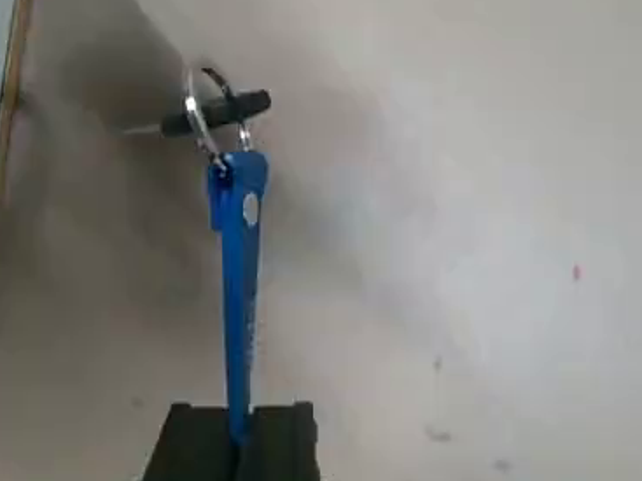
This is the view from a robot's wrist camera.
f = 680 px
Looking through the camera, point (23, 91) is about 312 millimeters away.
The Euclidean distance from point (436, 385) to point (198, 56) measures 194 millimeters.
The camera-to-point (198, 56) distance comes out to 310 millimeters.
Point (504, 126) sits 314 millimeters from the camera.
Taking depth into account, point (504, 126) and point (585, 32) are 54 millimeters apart.
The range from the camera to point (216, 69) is 311 millimeters.
